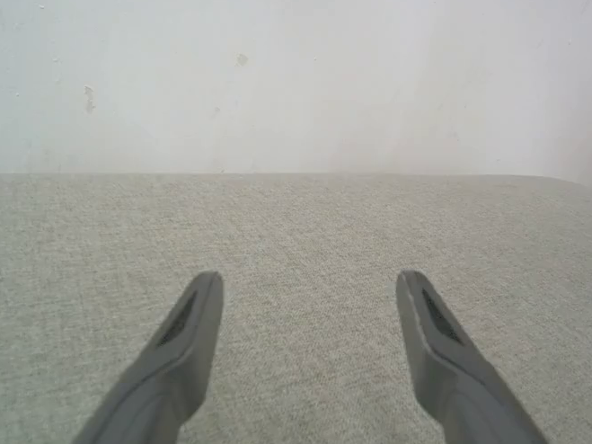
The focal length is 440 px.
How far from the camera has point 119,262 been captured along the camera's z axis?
7.74 inches

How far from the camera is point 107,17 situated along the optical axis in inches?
13.45

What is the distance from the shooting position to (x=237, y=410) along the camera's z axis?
0.14 m

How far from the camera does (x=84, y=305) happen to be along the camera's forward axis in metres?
0.17

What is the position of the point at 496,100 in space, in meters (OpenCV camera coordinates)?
(0.270, -0.164, 0.583)

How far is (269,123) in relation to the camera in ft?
1.50

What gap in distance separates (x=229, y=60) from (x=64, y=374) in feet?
1.06

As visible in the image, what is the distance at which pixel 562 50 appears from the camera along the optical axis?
58.3 cm

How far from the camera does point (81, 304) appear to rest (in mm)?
170

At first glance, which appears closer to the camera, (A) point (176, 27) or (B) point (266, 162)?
(A) point (176, 27)

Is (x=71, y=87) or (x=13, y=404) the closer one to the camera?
(x=13, y=404)

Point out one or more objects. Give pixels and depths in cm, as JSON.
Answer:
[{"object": "white wall", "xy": [202, 43], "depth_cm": 38.3}]

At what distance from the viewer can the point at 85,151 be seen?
395mm

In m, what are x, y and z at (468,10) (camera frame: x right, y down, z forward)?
(0.191, -0.235, 0.480)

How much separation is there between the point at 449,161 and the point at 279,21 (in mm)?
329

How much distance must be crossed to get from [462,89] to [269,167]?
0.871 ft

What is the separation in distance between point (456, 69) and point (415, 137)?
9.4cm
